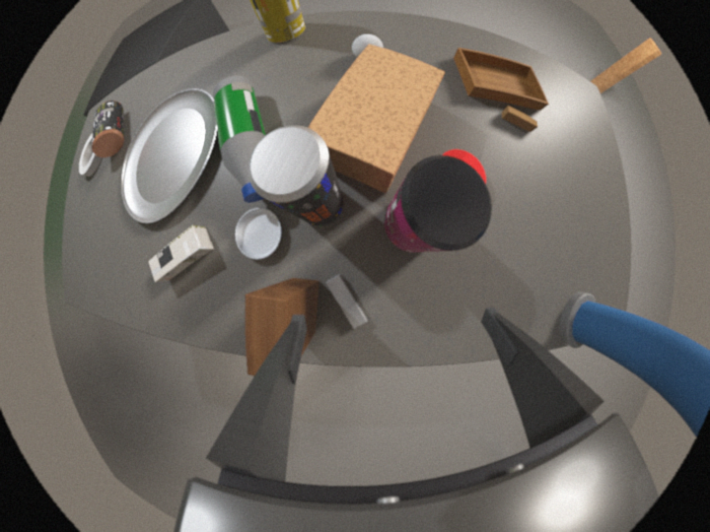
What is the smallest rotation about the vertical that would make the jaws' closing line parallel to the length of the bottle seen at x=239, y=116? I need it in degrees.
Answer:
approx. 71°
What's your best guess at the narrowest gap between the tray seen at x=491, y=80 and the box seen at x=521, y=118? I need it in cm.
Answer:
approx. 2 cm
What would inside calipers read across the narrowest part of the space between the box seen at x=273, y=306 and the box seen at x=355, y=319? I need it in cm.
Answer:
approx. 1 cm
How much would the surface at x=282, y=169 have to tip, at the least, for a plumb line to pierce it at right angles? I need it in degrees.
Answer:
approx. 0°
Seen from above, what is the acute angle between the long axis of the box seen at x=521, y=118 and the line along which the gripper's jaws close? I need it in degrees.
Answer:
approx. 13°
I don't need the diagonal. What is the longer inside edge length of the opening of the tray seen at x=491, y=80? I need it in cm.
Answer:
approx. 14 cm
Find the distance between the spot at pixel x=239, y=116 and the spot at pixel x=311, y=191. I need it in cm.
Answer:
approx. 17 cm
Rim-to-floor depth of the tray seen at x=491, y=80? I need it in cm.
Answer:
approx. 2 cm
